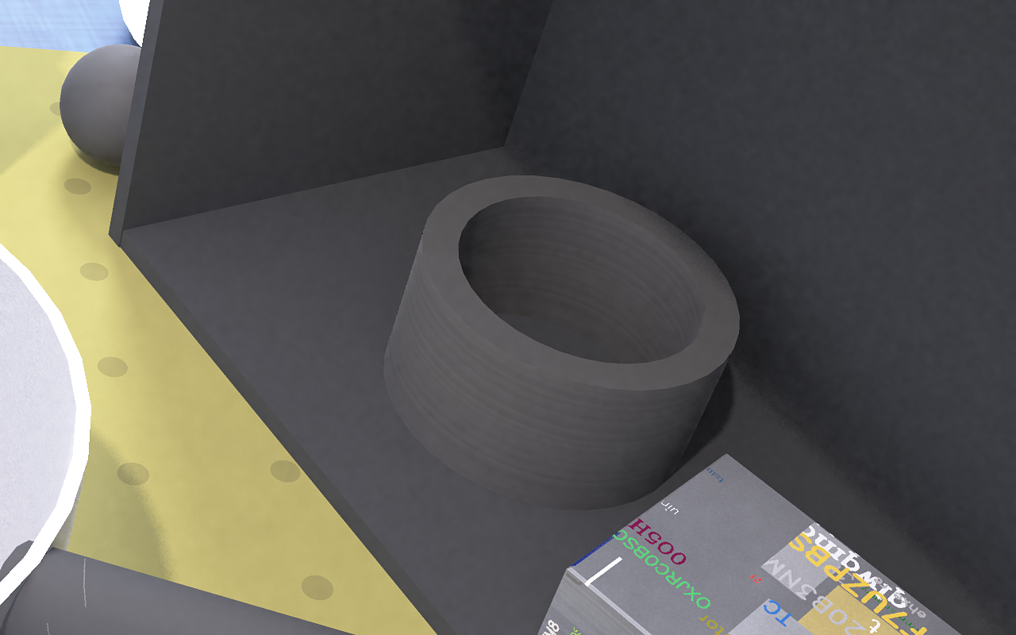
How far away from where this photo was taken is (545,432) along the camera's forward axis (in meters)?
0.492

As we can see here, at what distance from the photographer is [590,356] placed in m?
0.569

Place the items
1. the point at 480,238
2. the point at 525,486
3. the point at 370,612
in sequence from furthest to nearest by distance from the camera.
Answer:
the point at 480,238, the point at 525,486, the point at 370,612

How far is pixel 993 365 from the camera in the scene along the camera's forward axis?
20.02 inches

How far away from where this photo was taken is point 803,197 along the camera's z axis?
0.548m

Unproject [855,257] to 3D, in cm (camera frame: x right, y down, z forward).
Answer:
(10.6, -1.8, 53.8)

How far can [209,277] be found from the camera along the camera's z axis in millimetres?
546

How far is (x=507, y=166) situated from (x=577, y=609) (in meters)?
0.227

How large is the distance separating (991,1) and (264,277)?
0.762 ft

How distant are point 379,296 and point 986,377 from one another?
7.41 inches

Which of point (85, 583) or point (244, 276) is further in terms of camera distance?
point (244, 276)

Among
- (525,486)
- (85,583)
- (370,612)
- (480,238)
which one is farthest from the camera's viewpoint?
(480,238)

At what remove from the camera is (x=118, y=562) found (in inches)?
18.06

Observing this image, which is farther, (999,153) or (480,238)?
(480,238)

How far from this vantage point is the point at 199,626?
0.321m

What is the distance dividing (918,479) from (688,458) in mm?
70

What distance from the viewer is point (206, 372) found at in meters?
0.523

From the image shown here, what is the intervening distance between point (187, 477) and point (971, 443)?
0.228 m

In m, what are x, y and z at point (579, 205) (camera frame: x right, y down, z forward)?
(0.022, -0.035, 0.549)

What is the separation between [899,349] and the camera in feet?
1.748

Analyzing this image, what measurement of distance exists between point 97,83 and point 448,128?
126 mm

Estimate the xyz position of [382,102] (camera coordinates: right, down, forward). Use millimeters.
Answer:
(-42, -72, 591)
